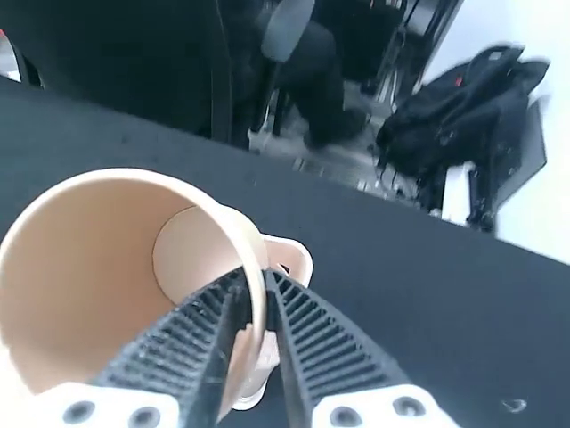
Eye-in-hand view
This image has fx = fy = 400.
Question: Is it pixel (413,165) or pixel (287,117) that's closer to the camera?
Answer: pixel (413,165)

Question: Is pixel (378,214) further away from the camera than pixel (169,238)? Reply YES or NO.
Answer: YES

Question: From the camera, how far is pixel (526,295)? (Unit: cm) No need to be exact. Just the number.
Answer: 41

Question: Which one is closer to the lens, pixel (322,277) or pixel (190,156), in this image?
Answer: pixel (322,277)

